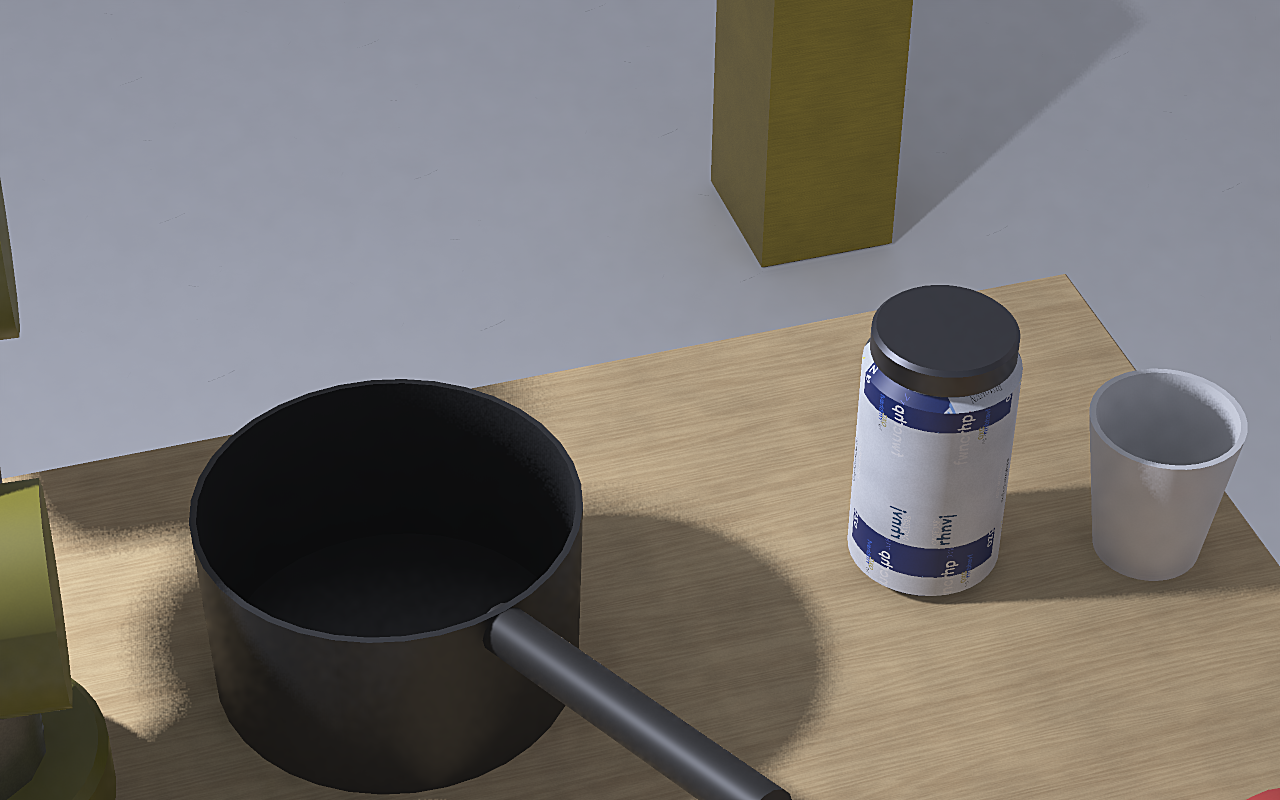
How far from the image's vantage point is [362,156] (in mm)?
2789

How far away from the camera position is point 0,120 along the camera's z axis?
9.301ft

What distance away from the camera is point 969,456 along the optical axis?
1.172 meters

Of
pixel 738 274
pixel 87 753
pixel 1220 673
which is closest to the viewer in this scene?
pixel 87 753

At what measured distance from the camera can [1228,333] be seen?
2.570 meters

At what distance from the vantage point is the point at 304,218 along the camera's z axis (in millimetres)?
2702

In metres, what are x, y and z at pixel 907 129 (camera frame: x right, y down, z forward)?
(0.289, -0.292, 2.838)

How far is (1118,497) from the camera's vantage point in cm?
121.2

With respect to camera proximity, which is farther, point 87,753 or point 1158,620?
point 1158,620

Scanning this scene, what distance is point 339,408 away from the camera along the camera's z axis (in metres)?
1.203

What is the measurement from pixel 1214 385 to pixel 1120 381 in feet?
0.143

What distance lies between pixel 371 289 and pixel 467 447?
1.413 meters

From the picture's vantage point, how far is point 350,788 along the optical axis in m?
1.135

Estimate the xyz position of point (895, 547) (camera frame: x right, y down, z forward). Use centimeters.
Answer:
(11.8, 6.8, 121.1)

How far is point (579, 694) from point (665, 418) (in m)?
0.310

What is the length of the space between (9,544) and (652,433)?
395 mm

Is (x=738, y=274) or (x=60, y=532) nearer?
(x=60, y=532)
